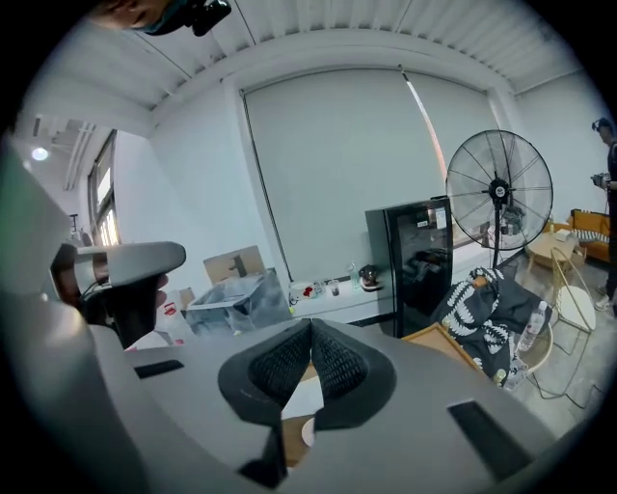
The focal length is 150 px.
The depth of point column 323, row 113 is 105cm.
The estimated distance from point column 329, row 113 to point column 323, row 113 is 5cm.
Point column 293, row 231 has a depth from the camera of 131cm.
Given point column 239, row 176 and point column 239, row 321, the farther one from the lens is point column 239, row 176.
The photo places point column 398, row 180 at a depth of 115cm.
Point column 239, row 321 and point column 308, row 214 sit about 98cm from each other.
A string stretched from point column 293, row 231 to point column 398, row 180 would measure 109cm.
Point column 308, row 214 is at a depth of 127cm.
